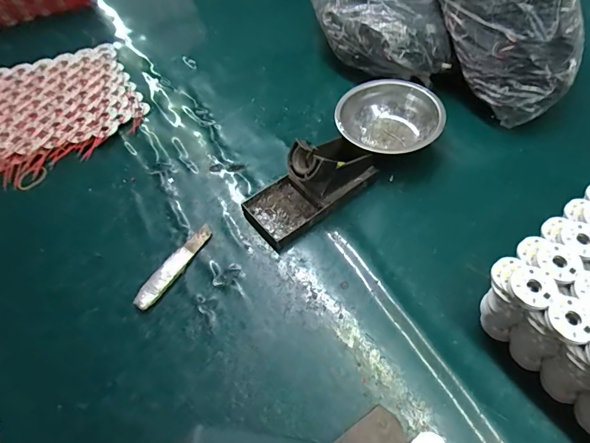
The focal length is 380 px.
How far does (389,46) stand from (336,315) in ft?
1.120

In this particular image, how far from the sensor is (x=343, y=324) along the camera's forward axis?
0.344 metres

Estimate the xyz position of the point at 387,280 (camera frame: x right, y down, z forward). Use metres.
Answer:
(0.091, 0.057, 0.361)

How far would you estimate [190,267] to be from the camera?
39.5 cm

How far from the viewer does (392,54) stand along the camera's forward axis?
18.52 inches

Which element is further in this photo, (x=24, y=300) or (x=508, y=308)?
(x=24, y=300)

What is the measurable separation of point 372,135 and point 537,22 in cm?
21.7

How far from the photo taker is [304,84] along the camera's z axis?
555 mm

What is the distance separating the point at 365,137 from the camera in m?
0.476

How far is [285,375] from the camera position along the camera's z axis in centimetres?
32.4

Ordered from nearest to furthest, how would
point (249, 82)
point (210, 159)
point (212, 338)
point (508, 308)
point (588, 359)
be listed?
point (588, 359)
point (508, 308)
point (212, 338)
point (210, 159)
point (249, 82)

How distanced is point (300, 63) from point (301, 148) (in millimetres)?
276

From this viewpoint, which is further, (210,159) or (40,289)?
(210,159)

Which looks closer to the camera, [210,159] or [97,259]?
[97,259]

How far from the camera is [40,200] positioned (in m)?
0.463

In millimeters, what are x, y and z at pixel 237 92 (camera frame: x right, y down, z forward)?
(-80, -185, 554)

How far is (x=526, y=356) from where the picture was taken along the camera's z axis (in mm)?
280

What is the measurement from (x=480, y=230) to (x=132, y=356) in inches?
14.23

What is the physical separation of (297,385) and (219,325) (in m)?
0.091

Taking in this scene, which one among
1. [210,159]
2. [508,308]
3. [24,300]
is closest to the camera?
[508,308]

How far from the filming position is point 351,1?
0.495m

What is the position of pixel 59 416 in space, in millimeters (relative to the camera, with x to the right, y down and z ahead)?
(-188, 158, 327)

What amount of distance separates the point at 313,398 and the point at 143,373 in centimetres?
14.9
